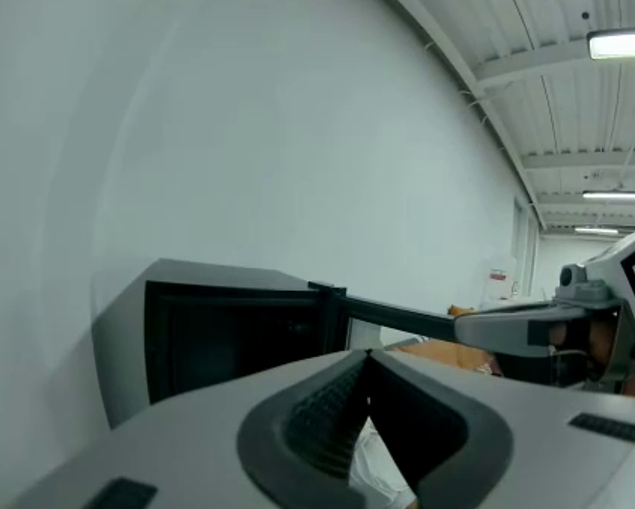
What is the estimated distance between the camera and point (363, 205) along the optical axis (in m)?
1.01

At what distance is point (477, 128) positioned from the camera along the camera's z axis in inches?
66.52

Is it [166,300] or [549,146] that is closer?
[166,300]

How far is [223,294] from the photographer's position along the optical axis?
399mm

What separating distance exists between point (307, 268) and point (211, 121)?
0.61 metres

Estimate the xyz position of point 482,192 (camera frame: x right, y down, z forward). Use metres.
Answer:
(1.588, -0.607, 1.798)

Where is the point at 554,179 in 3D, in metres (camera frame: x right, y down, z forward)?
(3.933, -1.236, 2.442)

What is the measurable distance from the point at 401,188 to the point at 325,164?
19.43 inches

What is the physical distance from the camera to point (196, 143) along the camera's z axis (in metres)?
0.63

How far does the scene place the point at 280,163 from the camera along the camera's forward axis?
0.79 m

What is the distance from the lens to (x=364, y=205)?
3.337 ft

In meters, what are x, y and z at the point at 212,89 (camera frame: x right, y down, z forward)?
(-0.358, -0.517, 0.620)

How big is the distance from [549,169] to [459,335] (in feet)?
12.96

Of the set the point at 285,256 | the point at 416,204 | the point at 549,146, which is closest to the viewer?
the point at 285,256

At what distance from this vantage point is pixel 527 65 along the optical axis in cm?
92.8

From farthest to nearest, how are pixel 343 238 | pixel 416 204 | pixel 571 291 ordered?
1. pixel 416 204
2. pixel 343 238
3. pixel 571 291

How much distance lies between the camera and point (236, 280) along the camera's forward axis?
1.619 ft

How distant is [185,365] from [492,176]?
288.1 centimetres

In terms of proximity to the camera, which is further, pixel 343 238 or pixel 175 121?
pixel 343 238

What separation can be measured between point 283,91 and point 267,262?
63.9 cm

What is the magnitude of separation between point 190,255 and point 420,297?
127.7 cm

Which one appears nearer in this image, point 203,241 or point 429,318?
point 429,318

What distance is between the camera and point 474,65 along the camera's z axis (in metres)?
1.28
